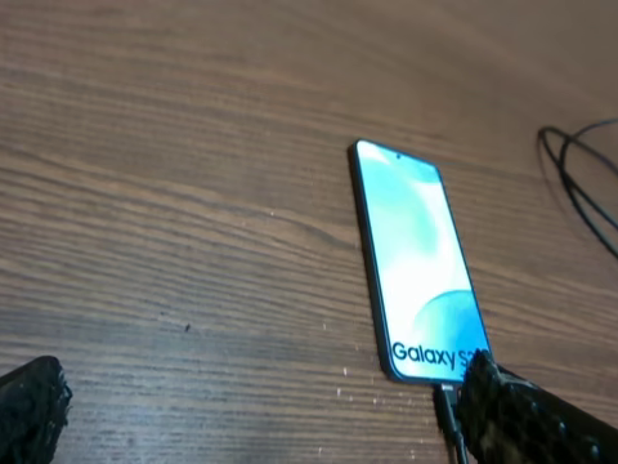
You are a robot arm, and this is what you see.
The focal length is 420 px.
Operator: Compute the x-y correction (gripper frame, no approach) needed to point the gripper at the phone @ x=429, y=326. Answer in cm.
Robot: right: 8.6 centimetres, down: 7.3 centimetres
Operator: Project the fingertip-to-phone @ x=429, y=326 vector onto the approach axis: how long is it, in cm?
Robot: about 11.0 centimetres
